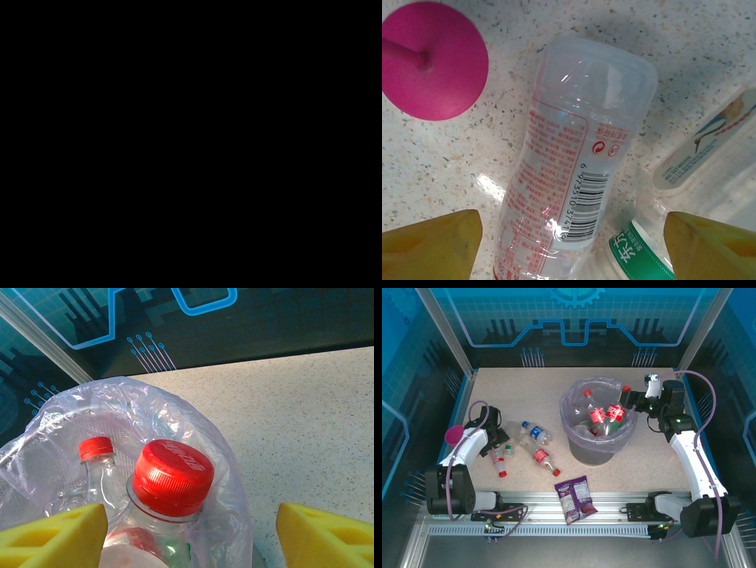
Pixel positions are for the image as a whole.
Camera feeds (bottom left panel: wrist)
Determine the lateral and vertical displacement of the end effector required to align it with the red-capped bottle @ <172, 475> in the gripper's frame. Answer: 0.7 centimeters left and 2.2 centimeters up
